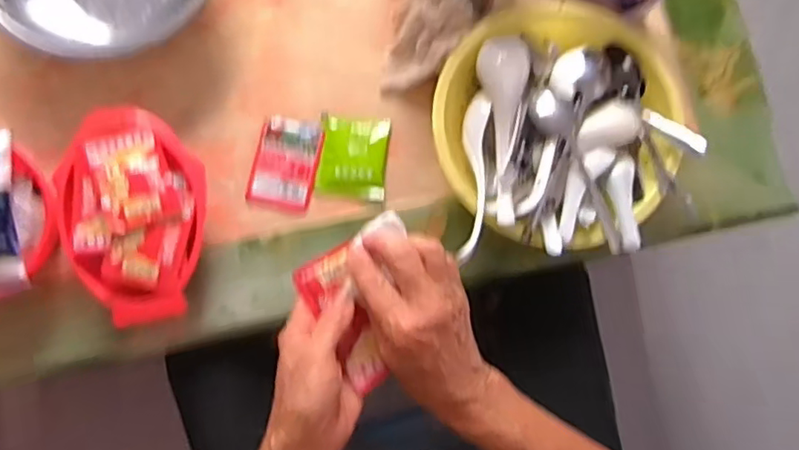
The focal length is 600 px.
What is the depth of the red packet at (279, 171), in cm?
66.1
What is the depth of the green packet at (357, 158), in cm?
66.1
